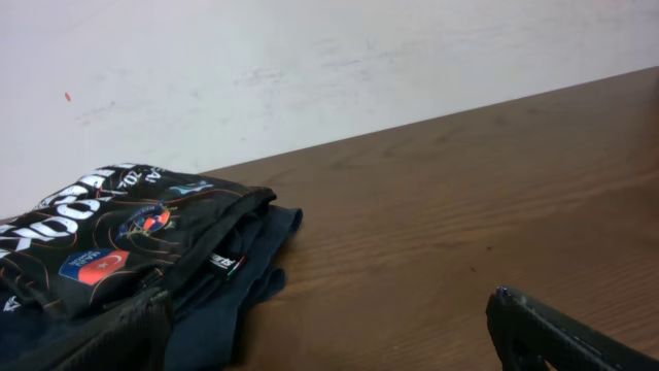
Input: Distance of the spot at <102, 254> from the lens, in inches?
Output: 9.4in
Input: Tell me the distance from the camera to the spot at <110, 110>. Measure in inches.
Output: 20.1in
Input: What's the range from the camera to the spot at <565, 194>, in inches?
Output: 16.4in
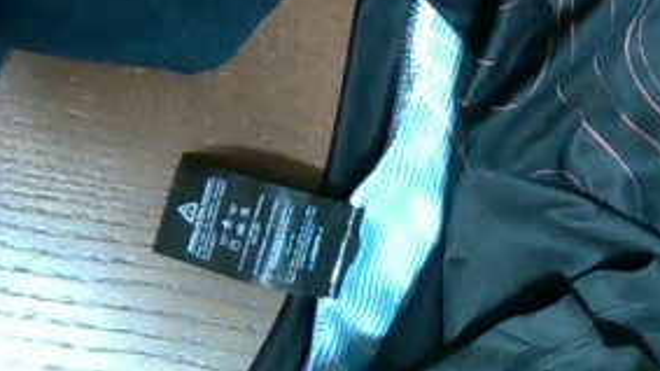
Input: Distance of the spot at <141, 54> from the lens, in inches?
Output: 6.4in
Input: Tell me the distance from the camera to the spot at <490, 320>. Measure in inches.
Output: 9.6in
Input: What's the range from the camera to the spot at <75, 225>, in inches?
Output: 8.5in
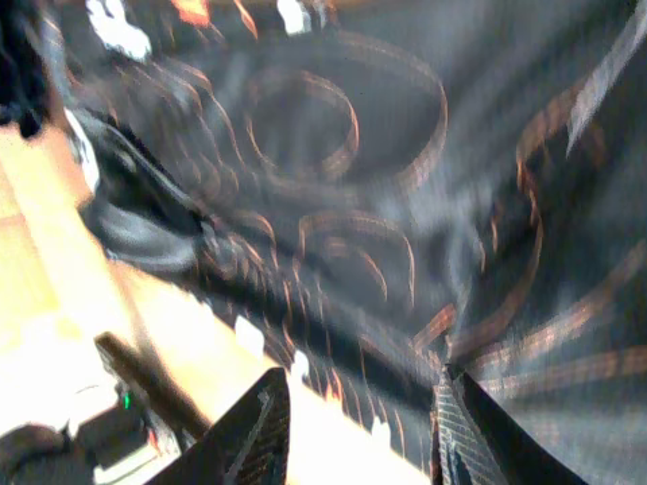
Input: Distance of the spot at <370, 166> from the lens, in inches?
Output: 5.6in
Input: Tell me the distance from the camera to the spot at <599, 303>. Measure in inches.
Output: 4.2in
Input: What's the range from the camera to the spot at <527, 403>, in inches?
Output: 5.4in
